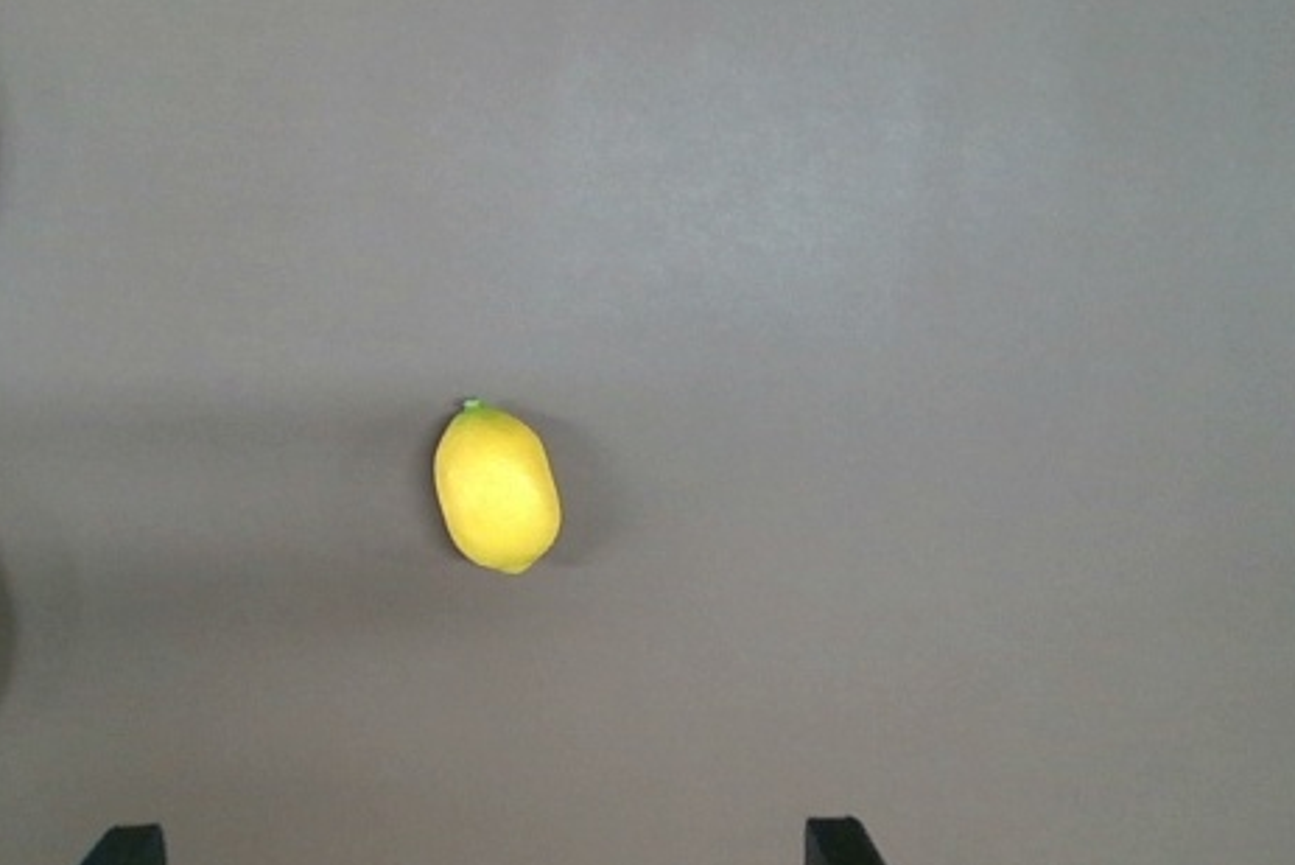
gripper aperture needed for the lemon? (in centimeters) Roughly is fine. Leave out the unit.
6
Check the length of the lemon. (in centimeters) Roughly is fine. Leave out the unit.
9
